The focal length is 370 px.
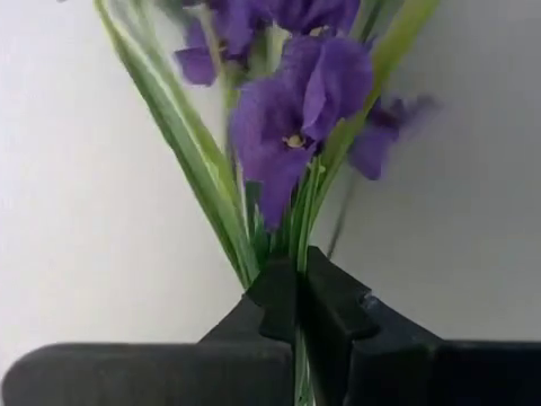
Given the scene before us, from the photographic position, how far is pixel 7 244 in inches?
8.29

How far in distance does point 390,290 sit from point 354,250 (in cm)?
2.1

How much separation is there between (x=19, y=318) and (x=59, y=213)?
0.318 ft

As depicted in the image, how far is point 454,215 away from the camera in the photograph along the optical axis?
12.5 centimetres

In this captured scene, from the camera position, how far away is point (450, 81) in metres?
0.114

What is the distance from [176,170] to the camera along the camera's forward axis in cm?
15.6

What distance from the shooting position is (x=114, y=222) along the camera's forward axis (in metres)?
0.177

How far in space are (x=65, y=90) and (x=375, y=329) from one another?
6.57 inches

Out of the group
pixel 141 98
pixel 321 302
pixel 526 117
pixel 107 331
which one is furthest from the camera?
pixel 107 331

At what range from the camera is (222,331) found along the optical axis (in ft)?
0.198

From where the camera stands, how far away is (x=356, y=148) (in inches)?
5.05

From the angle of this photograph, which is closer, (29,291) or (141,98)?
(141,98)

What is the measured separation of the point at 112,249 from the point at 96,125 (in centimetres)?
6.2

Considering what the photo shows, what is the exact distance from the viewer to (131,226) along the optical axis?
6.85 inches

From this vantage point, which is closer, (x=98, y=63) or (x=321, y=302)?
(x=321, y=302)

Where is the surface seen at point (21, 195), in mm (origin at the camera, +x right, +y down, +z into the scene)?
(-136, -4, 193)

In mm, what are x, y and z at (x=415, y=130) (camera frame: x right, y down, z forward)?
(47, -24, 121)
